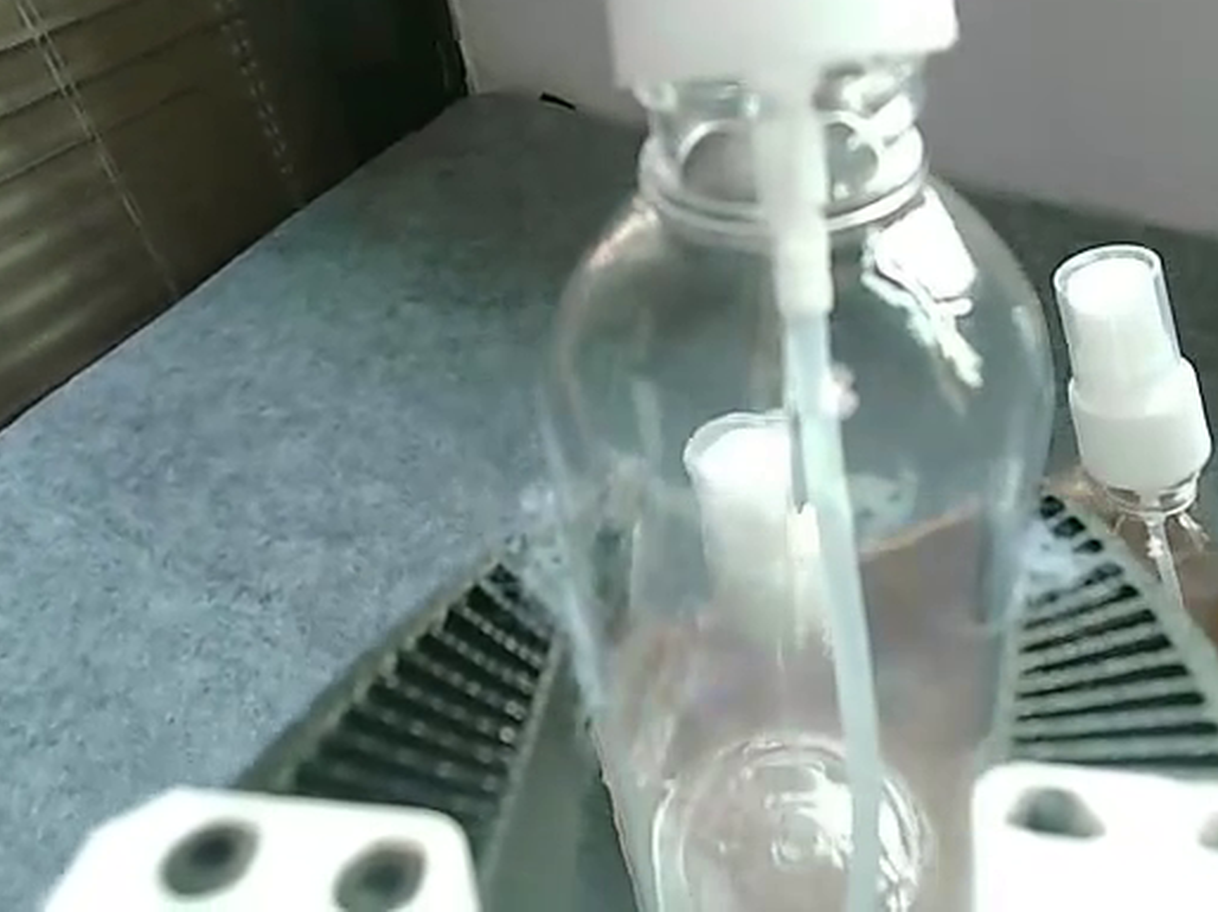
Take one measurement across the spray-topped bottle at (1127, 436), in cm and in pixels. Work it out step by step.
True span ~ 2.3 cm
Edges: (1079, 444), (1207, 423)
Span in the image = sqrt((1207 - 1079)**2 + (444 - 423)**2) = 130 px
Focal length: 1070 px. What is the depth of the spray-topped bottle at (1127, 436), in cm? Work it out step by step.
Depth = focal length * true span / span in the image = 1070 * 2.3 / 130 = 18.9 cm
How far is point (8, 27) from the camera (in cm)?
44.4
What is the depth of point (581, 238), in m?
0.490
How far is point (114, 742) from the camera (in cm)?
31.9
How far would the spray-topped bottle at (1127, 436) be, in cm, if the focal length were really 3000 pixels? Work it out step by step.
Depth = focal length * true span / span in the image = 3000 * 2.3 / 130 = 53.1 cm
